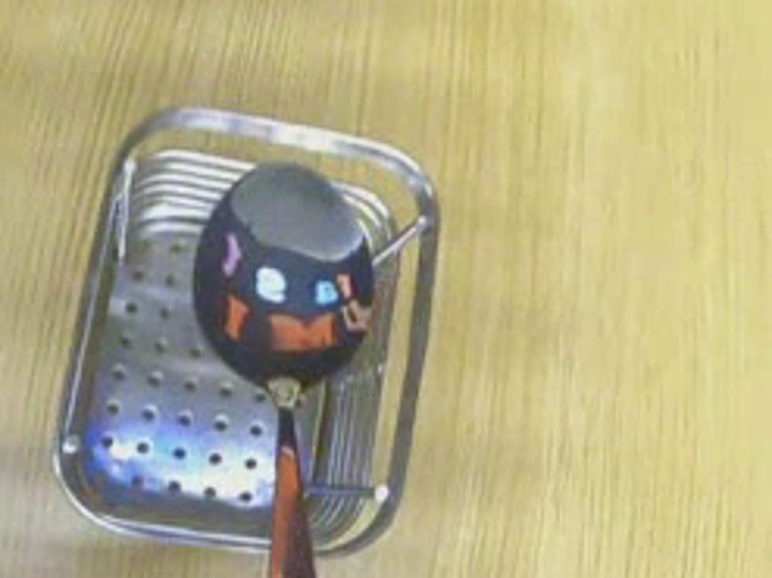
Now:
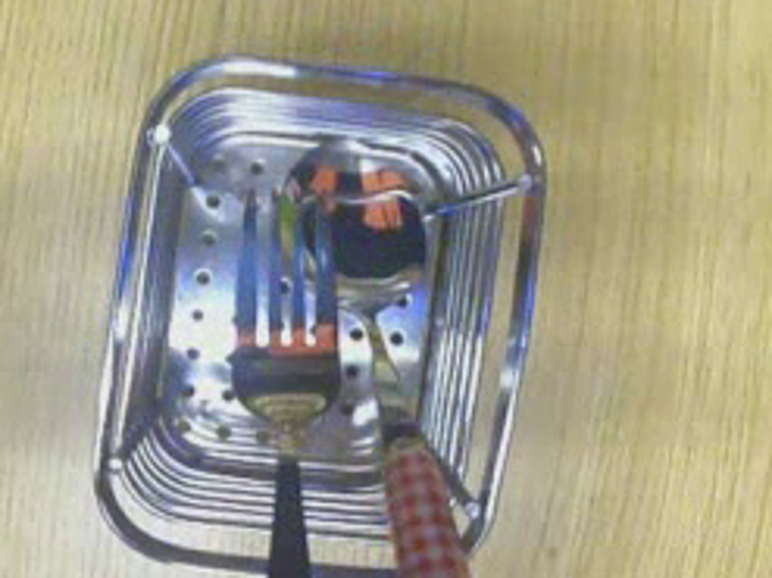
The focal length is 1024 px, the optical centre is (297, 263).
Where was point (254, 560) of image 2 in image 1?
out of view
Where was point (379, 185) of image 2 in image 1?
moved
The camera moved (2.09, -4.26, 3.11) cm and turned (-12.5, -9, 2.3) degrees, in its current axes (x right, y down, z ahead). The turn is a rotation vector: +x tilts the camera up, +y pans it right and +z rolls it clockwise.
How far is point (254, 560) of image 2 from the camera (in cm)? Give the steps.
In image 1: out of view, so can't triangulate
Depth ≈ 27.6 cm
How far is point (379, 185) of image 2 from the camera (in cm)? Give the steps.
In image 1: it moved, so can't triangulate
Depth ≈ 26.5 cm
